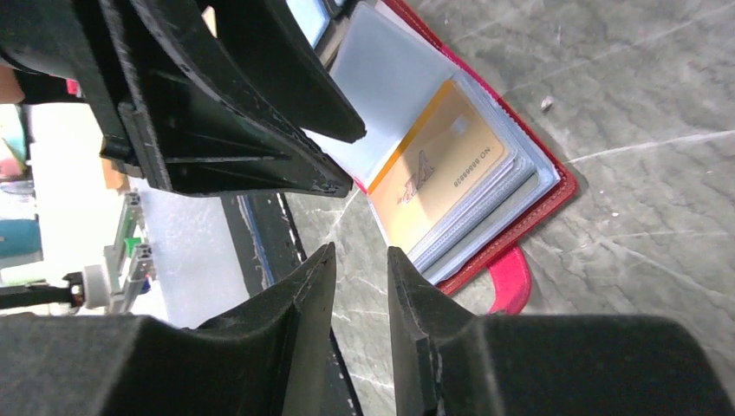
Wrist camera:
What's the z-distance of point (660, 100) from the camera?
About 5.5 in from the camera.
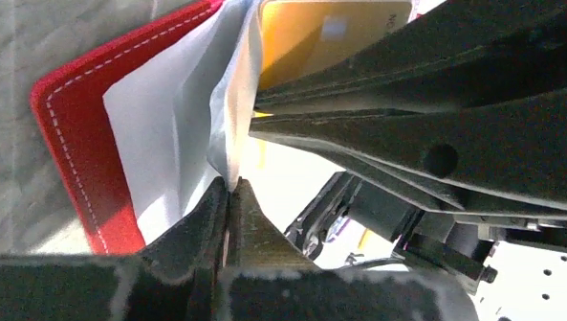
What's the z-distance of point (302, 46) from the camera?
About 5.8 in from the camera.
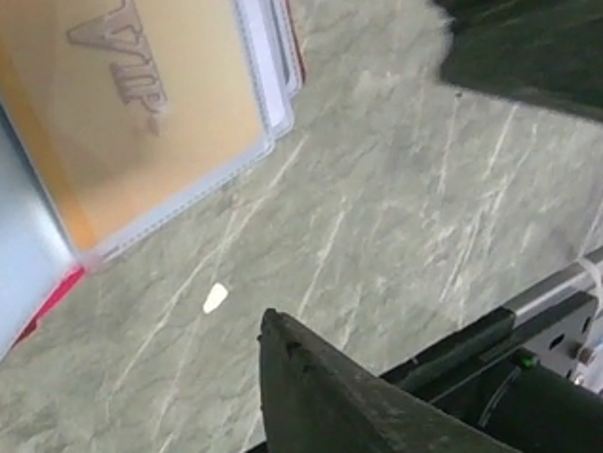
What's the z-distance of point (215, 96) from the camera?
About 7.4 in from the camera.
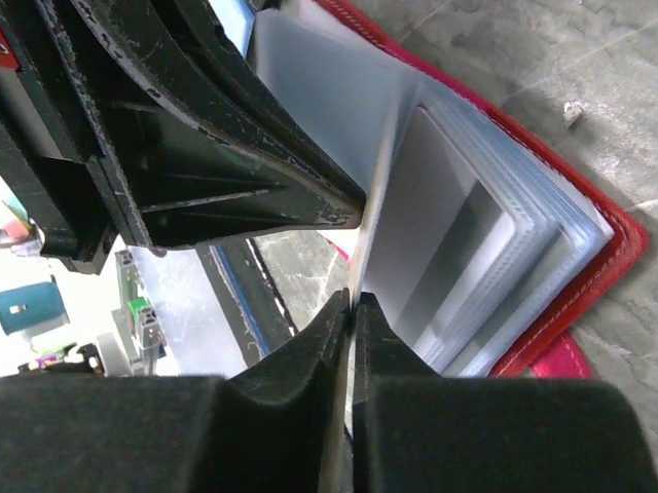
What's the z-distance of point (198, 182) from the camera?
About 6.1 in from the camera.
